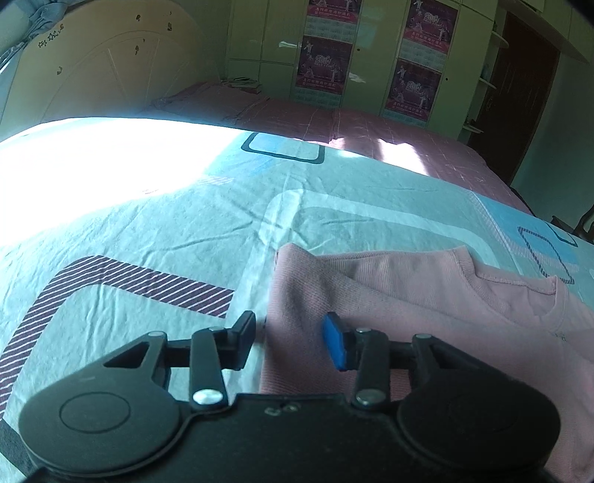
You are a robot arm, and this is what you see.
(1) Pixel x=119, y=147: less than 20 inches from camera?
Solution: Yes.
(2) Pixel x=477, y=187: less than 80 inches from camera?
Solution: Yes.
(3) Pixel x=377, y=81: less than 100 inches from camera?
Solution: Yes.
(4) Pixel x=399, y=216: less than 8 inches from camera?
Solution: No.
(5) Pixel x=404, y=51: less than 50 inches from camera?
Solution: No.
(6) Pixel x=394, y=254: less than 10 inches from camera?
Solution: Yes.
